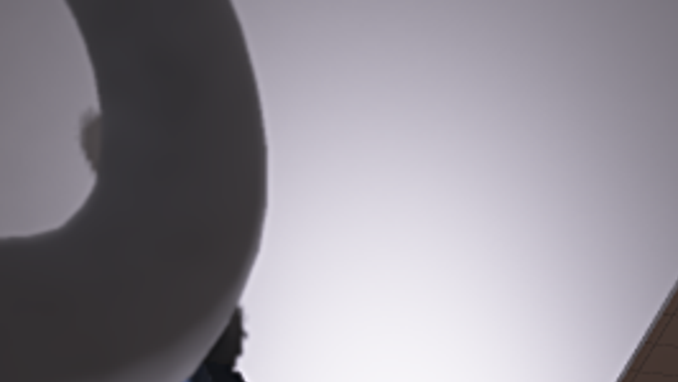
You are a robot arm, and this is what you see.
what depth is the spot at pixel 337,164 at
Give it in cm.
Approximately 13.2 cm.
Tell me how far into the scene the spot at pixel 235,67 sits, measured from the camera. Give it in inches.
2.9 in or so.
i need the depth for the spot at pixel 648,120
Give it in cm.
Its depth is about 12.9 cm.
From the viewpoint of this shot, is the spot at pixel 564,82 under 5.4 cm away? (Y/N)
N
